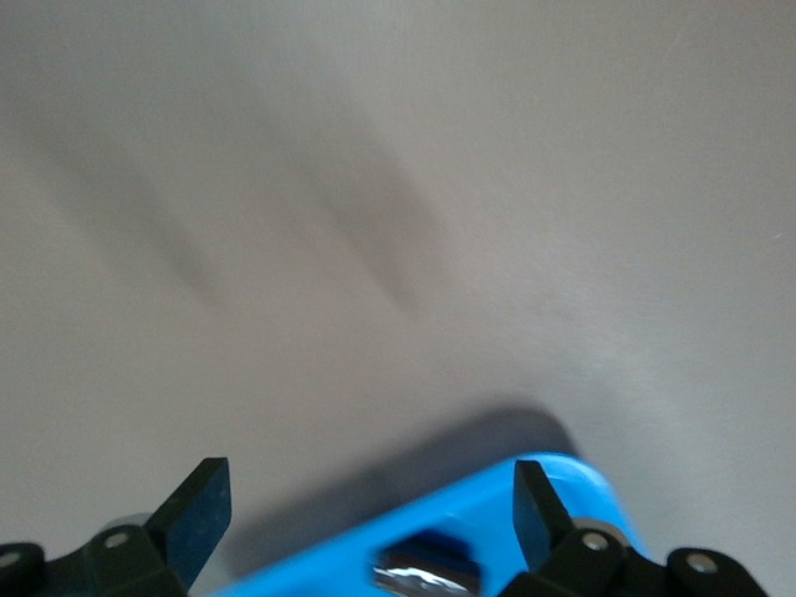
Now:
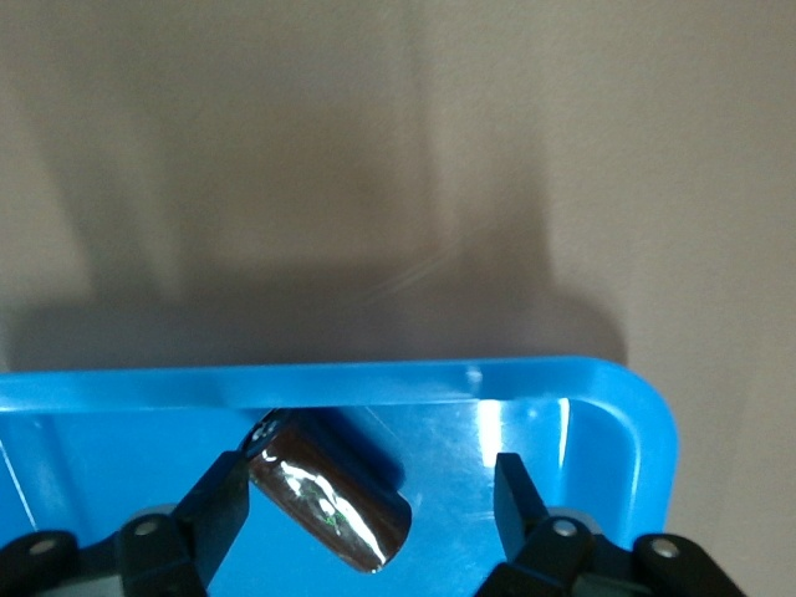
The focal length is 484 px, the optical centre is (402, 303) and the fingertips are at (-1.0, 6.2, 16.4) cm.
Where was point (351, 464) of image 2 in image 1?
[434, 559]
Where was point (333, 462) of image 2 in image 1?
[423, 562]
